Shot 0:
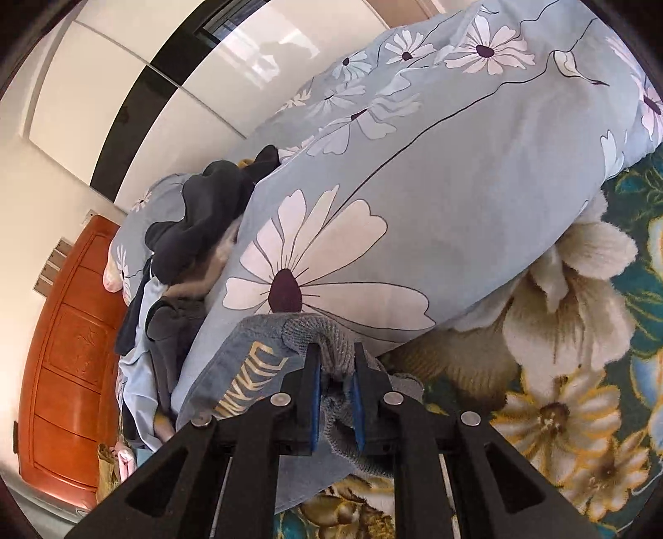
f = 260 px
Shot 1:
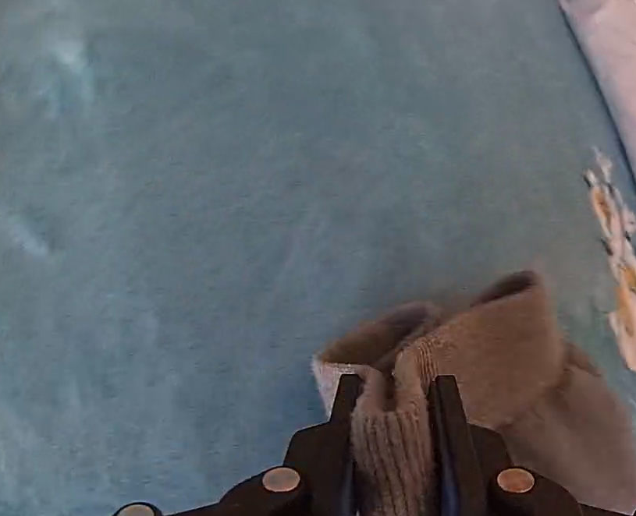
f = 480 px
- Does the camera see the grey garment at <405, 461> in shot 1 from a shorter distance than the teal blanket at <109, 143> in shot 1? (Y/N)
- Y
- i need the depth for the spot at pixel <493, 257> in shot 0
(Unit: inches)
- Roughly 5.0 inches from the viewpoint.
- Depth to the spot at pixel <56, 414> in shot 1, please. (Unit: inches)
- Somewhere near 4.4 inches.
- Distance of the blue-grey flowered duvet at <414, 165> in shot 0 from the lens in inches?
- 6.3 inches.
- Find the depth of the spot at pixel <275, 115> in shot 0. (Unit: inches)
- Looks like 30.3 inches.
